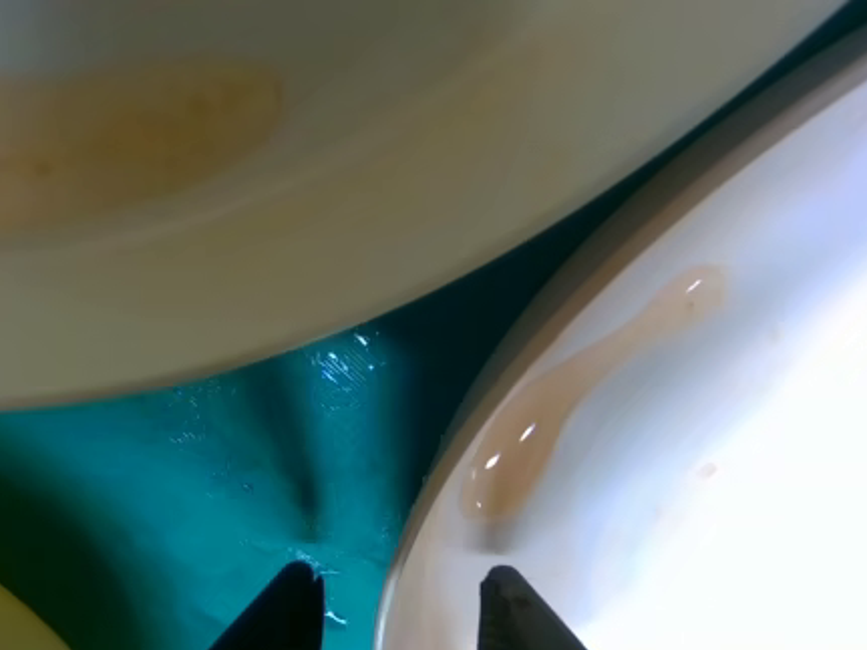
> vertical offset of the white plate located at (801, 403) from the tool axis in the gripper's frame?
0.026 m up
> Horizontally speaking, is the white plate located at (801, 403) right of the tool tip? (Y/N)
Y
